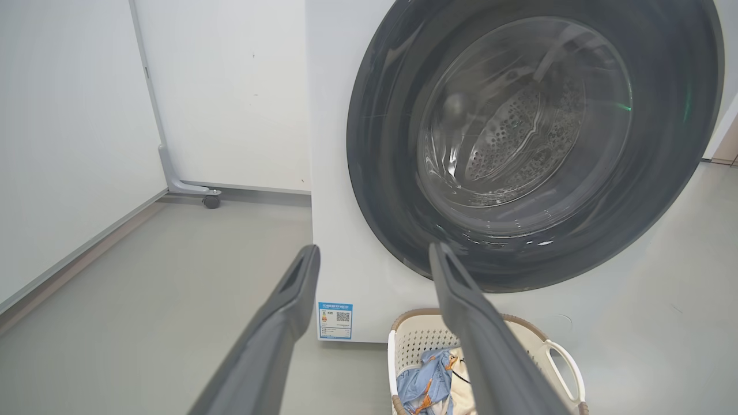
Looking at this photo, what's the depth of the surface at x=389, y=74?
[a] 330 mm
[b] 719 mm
[a] 330 mm

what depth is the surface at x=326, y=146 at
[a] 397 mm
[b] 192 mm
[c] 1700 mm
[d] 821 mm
[a] 397 mm

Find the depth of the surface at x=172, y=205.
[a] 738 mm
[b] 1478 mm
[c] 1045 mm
[c] 1045 mm

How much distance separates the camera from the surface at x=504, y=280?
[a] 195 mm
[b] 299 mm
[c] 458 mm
[c] 458 mm

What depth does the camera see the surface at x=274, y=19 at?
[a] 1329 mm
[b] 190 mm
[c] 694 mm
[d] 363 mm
[c] 694 mm

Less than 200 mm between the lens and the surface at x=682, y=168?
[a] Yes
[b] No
[b] No

